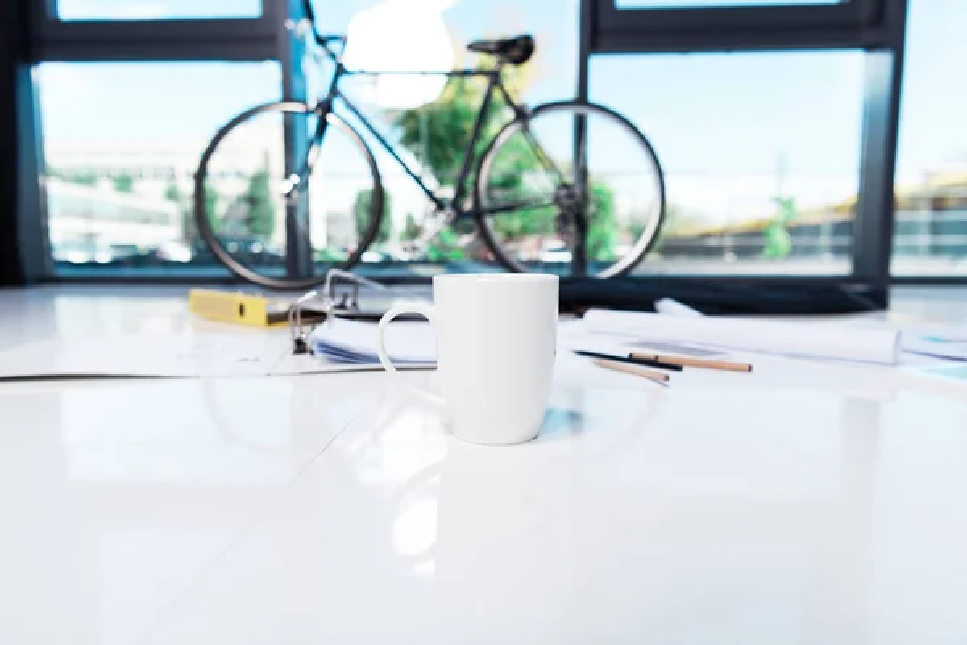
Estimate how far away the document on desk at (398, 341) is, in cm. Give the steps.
Opposite edges: (310, 340), (434, 344)
Real size across the line of sight ≈ 15.0 cm
Apparent size = √((434 − 310)² + (344 − 340)²) = 124 px
Focal length ≈ 600 px
Depth = focal length × real size / apparent size = 600 × 15.0 / 124 = 72.6 cm
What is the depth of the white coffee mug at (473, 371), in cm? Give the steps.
Opposite edges: (377, 349), (557, 349)
Real size across the line of sight ≈ 12.8 cm
Apparent size = 557 − 377 = 180 px
Depth = focal length × real size / apparent size = 600 × 12.8 / 180 = 42.7 cm
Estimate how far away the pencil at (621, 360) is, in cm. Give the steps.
Opposite edges: (574, 350), (683, 369)
Real size across the line of sight ≈ 13.4 cm
Apparent size = √((683 − 574)² + (369 − 350)²) = 111 px
Depth = focal length × real size / apparent size = 600 × 13.4 / 111 = 72.4 cm
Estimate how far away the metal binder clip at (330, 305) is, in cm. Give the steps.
Opposite edges: (292, 352), (377, 282)
Real size across the line of sight ≈ 16.5 cm
Apparent size = √((377 − 292)² + (352 − 282)²) = 110 px
Depth = focal length × real size / apparent size = 600 × 16.5 / 110 = 90.0 cm
